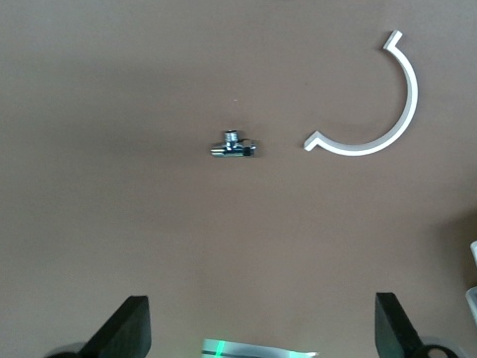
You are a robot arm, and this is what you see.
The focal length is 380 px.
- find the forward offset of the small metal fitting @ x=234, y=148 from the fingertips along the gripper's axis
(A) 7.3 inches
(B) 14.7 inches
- (B)
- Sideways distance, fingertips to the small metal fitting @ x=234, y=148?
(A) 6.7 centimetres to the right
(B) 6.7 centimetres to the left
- (B)
